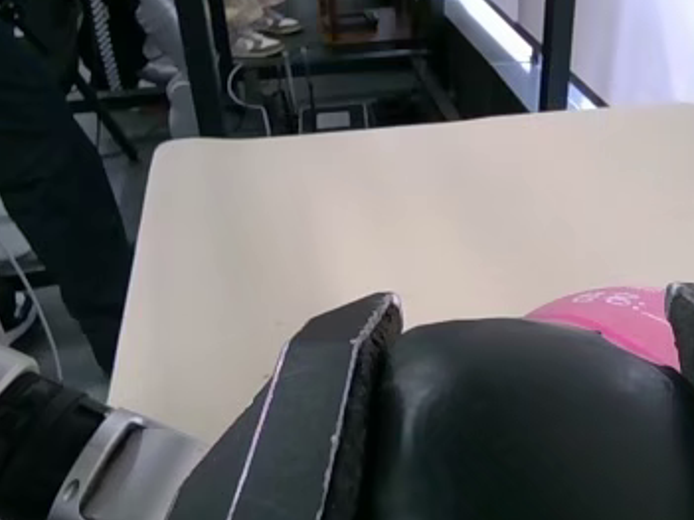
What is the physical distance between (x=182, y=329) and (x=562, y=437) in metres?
0.538

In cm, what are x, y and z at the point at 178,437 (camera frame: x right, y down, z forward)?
(-7.5, 8.1, 36.1)

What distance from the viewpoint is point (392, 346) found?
0.087 metres

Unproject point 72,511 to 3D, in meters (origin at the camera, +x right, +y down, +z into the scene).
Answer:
(-0.113, 0.105, 0.336)

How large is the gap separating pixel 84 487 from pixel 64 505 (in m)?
0.011

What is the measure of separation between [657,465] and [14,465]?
0.326 meters

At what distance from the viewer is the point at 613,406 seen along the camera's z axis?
7.1cm

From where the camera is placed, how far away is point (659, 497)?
64 mm

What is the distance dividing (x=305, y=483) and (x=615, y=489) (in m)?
0.027

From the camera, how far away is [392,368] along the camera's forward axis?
8.2cm

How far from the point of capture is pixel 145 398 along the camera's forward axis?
0.527 m

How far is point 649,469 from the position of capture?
0.066 m

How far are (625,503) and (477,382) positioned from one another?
0.018m

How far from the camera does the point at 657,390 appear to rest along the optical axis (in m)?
0.074

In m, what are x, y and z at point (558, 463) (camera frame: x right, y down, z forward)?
(0.019, 0.018, 0.066)

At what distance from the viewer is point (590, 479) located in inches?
2.56

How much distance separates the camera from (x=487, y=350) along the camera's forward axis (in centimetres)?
7.9
